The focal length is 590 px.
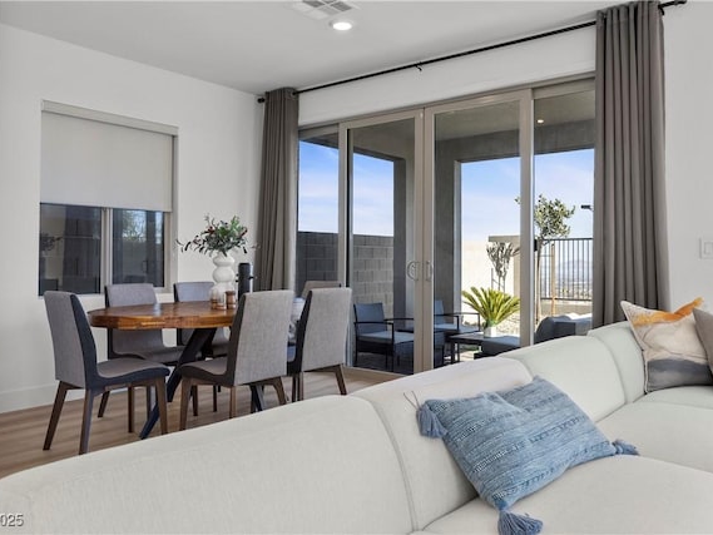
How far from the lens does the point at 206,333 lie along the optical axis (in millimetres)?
3647

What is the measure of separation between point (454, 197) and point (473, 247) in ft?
1.47

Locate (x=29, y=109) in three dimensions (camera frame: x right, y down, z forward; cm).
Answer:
(-236, -114, 421)

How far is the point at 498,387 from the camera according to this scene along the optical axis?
1821 millimetres

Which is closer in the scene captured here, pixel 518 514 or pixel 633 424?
pixel 518 514

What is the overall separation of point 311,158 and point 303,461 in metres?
4.83

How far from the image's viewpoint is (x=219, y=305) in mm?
3745

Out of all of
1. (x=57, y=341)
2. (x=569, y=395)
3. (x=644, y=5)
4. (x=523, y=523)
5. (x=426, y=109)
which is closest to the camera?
(x=523, y=523)

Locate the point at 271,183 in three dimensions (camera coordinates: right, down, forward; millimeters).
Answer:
(-833, -821, 5714)

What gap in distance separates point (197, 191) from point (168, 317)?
8.46ft

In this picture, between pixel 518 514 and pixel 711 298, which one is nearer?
pixel 518 514

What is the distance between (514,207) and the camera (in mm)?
4479

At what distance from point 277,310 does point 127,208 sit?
2.41 m

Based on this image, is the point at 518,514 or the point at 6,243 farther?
the point at 6,243

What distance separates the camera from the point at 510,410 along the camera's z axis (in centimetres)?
161

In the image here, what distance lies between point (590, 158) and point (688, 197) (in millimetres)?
712

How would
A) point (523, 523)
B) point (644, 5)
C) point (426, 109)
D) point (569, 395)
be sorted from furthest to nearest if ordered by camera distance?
point (426, 109)
point (644, 5)
point (569, 395)
point (523, 523)

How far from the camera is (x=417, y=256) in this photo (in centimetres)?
498

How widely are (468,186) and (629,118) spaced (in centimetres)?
135

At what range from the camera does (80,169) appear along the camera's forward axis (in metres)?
4.56

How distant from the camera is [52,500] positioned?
2.97 feet

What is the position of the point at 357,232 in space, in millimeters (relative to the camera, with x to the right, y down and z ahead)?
(11, -327, 5445)

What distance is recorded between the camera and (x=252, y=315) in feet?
10.0
